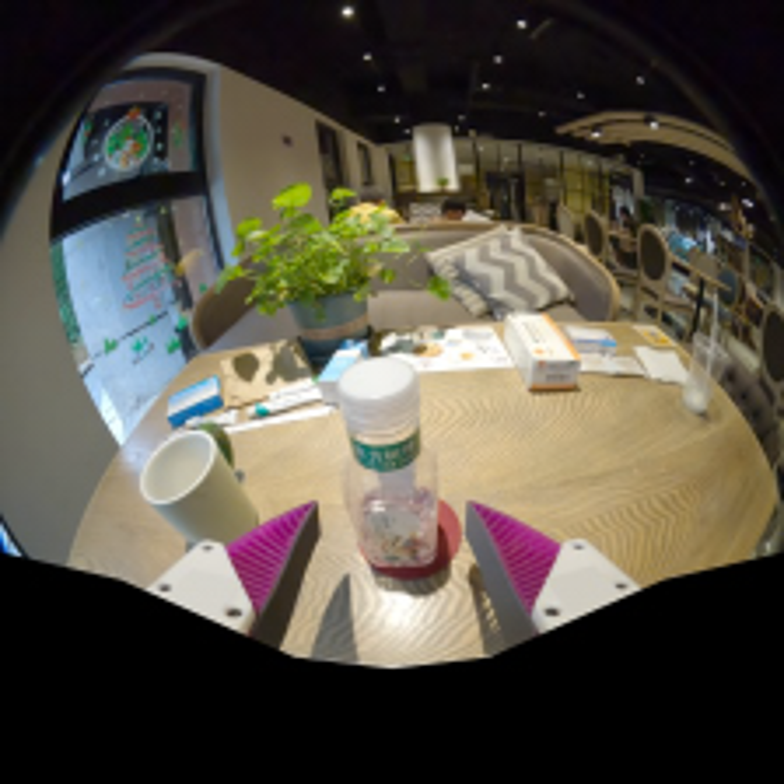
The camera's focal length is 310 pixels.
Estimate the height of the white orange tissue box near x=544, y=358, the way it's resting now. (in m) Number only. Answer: 0.050
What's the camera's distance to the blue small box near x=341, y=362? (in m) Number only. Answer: 0.418
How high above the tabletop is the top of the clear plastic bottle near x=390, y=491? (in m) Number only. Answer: 0.166
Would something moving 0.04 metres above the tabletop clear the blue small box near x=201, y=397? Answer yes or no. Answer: yes
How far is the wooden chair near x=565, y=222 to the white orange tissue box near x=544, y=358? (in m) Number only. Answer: 3.712
